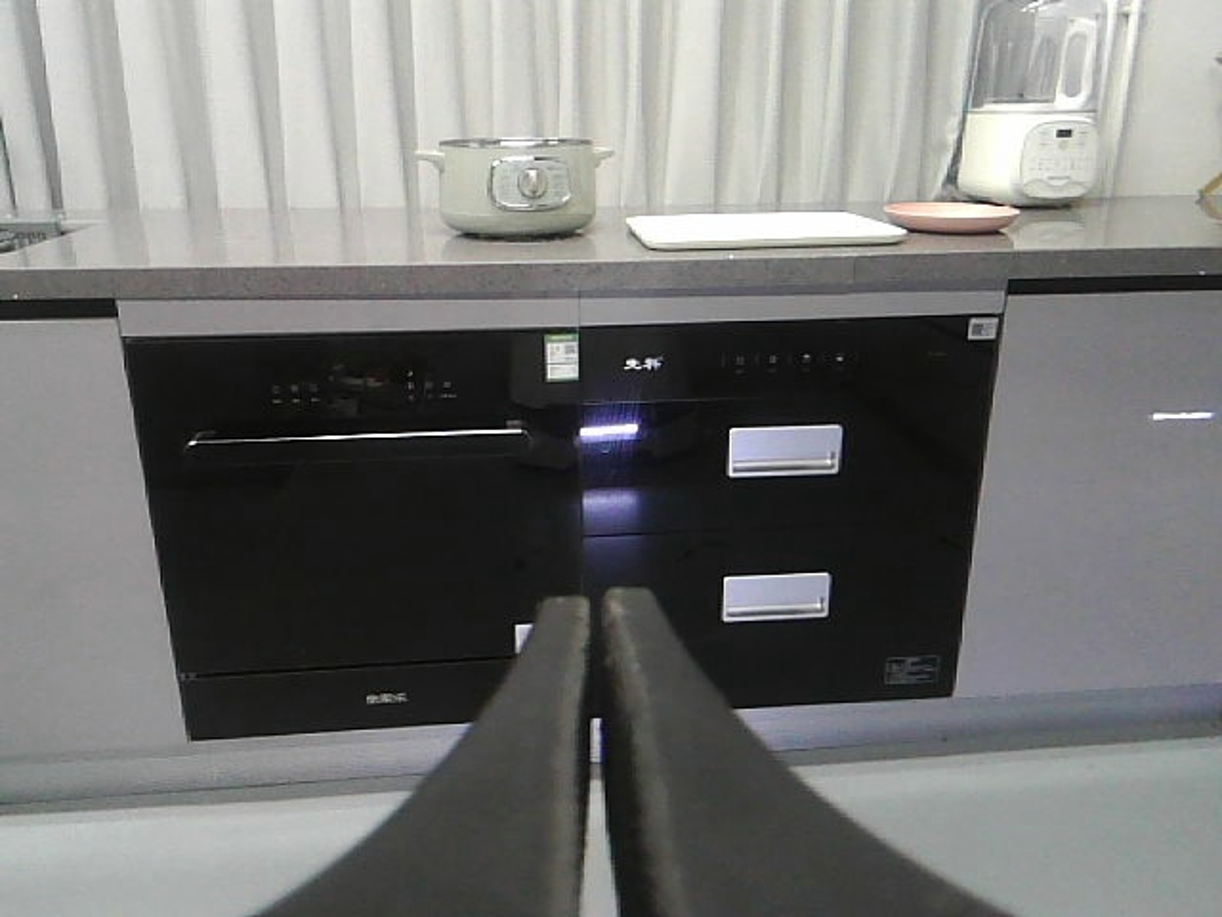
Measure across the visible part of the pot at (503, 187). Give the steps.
Actual size ≈ 23.0 cm
Endpoints: (440, 187), (594, 187)
Size in the image = 594 − 440 = 154 px
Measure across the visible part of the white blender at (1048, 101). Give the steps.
Actual size ≈ 22.3 cm
Endpoints: (970, 96), (1096, 105)
Size in the image = √((1096 − 970)² + (105 − 96)²) = 126 px
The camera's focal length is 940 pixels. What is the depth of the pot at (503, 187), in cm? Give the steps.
Depth = focal length × actual size / size in the image = 940 × 23.0 / 154 = 140.4 cm
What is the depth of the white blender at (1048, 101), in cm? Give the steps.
Depth = focal length × actual size / size in the image = 940 × 22.3 / 126 = 166.4 cm
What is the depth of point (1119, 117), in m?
1.853
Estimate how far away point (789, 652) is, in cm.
147.6
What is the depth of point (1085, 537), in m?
1.447
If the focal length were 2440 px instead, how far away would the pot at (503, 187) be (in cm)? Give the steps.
Depth = focal length × actual size / size in the image = 2440 × 23.0 / 154 = 364.4 cm
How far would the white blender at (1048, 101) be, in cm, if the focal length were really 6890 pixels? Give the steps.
Depth = focal length × actual size / size in the image = 6890 × 22.3 / 126 = 1219.4 cm
